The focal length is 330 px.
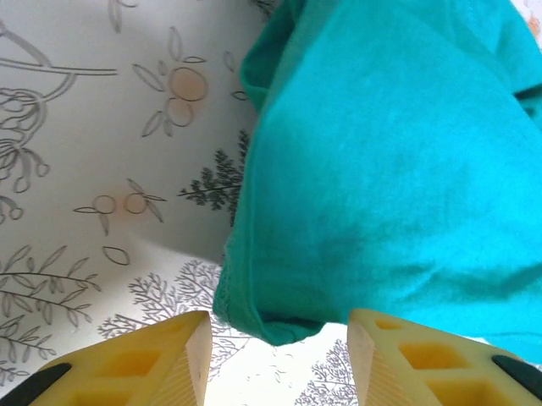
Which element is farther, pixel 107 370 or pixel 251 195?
pixel 251 195

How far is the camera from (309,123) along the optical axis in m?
0.102

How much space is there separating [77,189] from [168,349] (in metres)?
0.057

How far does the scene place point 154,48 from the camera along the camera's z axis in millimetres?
104

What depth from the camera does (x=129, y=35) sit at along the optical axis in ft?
0.328

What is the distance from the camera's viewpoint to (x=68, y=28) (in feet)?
0.301

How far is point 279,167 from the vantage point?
0.101m

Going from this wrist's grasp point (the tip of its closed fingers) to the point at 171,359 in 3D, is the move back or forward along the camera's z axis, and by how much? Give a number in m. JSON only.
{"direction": "back", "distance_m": 0.028}

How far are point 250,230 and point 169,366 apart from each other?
0.146 feet

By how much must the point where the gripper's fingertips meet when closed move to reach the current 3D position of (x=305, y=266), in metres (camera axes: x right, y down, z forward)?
(0.008, -0.014, 0.015)

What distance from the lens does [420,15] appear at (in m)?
0.120

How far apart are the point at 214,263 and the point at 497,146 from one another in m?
0.115

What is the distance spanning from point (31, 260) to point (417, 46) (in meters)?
0.138

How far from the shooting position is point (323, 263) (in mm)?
109

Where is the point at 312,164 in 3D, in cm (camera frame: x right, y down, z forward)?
(1.2, -1.2, 10.4)

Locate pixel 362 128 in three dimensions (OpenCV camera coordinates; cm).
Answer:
(2.9, -2.5, 10.8)

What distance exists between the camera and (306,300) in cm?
11.1

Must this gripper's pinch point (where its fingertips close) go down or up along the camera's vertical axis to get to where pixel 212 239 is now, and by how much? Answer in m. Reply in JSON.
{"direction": "up", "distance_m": 0.021}

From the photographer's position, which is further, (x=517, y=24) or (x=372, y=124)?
(x=517, y=24)

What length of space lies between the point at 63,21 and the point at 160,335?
0.291 ft

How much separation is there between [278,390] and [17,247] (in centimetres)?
11.5

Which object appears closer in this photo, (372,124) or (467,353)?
(467,353)

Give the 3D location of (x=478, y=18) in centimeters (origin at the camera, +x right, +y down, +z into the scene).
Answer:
(9.0, -8.2, 14.4)

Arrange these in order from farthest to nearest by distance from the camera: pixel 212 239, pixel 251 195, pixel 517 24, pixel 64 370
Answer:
pixel 517 24, pixel 212 239, pixel 251 195, pixel 64 370

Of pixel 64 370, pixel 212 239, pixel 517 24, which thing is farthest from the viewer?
pixel 517 24

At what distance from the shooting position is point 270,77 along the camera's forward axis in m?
0.119

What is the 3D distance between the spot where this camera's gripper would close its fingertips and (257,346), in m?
0.051
